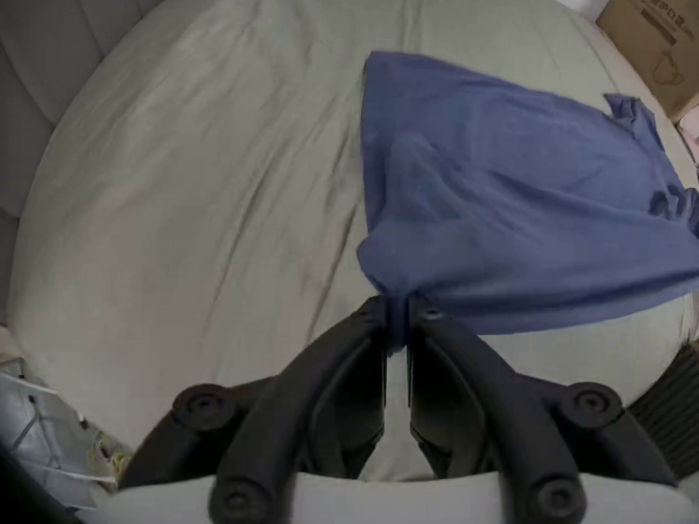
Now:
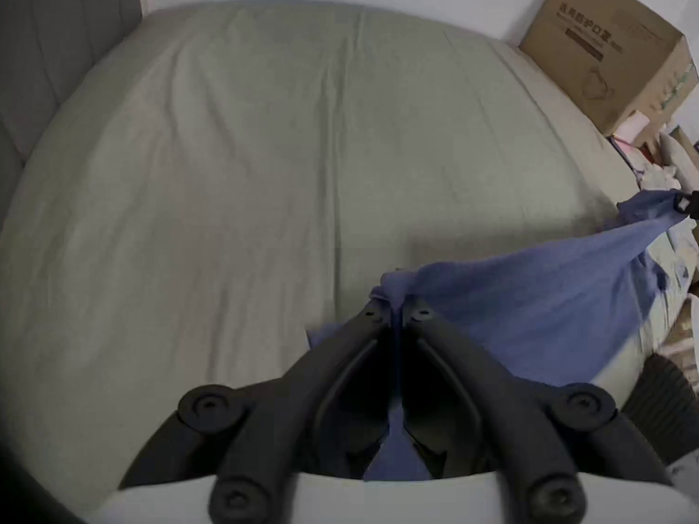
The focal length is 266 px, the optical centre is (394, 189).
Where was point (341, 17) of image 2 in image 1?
out of view
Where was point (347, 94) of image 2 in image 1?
[424, 18]
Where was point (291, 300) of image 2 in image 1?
[348, 154]
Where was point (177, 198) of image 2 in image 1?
[257, 70]
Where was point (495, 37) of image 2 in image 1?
[572, 7]
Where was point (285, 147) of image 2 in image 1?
[363, 45]
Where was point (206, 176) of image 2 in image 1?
[287, 57]
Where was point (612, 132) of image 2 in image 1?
[679, 119]
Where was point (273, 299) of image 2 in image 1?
[331, 150]
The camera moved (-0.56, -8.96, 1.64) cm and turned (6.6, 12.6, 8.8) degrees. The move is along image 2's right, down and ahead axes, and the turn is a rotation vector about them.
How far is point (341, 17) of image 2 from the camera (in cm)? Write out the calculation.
In image 1: out of view, so can't triangulate
Estimated depth ≈ 62.6 cm
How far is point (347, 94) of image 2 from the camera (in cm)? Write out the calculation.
In image 1: (424, 18)
Lens distortion: too large to triangulate
Estimated depth ≈ 39.9 cm
